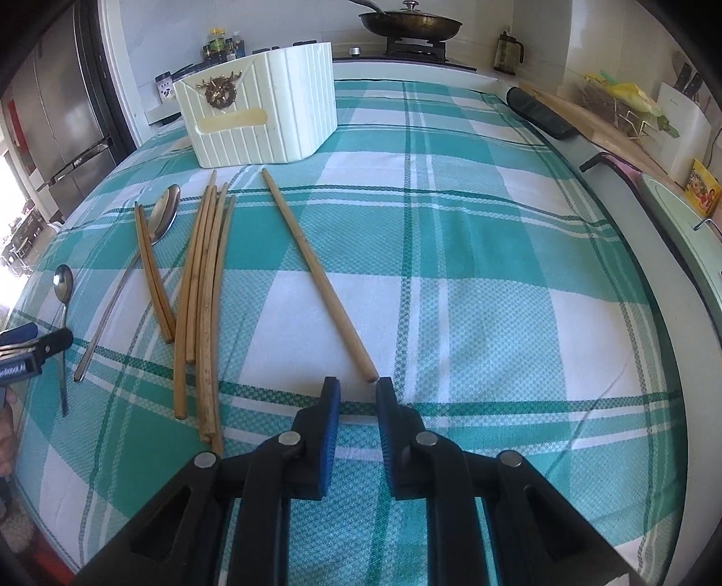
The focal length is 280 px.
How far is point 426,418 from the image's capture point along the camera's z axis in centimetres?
11.8

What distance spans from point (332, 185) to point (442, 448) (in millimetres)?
216

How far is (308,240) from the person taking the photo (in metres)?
0.18

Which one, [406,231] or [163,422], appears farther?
[406,231]

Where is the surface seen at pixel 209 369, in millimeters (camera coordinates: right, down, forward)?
(-76, 30, 127)

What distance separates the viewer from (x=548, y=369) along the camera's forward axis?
4.91 inches

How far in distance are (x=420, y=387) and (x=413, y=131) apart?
0.31 meters

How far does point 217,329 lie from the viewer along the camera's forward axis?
145 millimetres

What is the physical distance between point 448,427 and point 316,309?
9.3 cm

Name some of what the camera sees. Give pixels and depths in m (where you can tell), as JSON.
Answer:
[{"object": "single chopstick", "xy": [315, 275], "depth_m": 0.164}, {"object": "green lid", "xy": [690, 225]}, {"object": "holder", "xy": [266, 112], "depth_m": 0.202}]

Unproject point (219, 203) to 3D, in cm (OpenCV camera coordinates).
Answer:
(-12.1, -9.6, 21.1)

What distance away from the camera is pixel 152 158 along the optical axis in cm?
34.2

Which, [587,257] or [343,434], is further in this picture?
[587,257]

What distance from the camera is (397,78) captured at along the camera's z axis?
1.551 feet

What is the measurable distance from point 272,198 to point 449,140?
0.732 ft

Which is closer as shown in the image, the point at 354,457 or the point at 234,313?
the point at 354,457

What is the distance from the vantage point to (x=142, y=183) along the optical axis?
0.28 meters

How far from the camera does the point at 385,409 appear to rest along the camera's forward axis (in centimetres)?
9.6
